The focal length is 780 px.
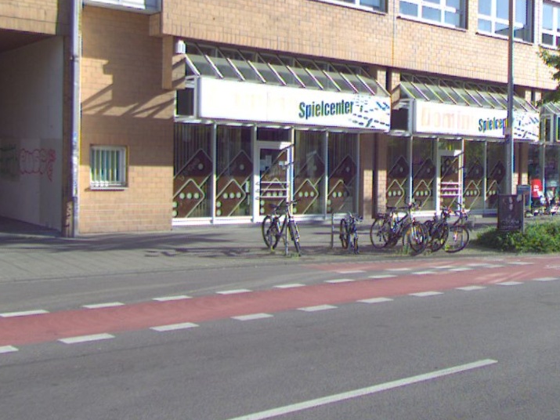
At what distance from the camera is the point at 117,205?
1910 cm

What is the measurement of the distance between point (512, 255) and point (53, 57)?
11.1 meters

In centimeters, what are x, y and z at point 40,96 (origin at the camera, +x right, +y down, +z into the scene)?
(-565, -260, 1864)

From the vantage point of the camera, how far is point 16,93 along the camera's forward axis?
20.0m

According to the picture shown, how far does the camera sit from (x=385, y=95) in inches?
899

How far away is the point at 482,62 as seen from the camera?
26.3 meters

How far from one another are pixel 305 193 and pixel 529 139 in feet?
36.1

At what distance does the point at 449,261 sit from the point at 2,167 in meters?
12.2

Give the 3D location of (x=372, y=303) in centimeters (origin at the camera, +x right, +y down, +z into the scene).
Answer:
(116, 112, 967)

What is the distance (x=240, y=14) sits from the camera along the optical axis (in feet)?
66.1

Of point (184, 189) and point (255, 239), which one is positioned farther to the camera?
point (184, 189)

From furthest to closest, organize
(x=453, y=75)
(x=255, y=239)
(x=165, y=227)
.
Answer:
(x=453, y=75), (x=165, y=227), (x=255, y=239)

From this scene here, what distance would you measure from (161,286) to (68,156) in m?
7.24

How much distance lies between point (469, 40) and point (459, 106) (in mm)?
2527

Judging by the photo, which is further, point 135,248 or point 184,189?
point 184,189

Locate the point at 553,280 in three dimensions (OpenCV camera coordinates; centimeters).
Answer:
(428, 106, 1201)

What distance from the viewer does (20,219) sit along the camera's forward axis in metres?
19.6

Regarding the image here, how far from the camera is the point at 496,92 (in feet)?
88.8

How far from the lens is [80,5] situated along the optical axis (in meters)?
18.0

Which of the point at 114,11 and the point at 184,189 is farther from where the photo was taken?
the point at 184,189

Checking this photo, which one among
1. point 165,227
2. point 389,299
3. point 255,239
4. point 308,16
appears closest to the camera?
point 389,299

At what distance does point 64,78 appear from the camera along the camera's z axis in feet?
57.5

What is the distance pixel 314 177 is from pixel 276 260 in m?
8.55
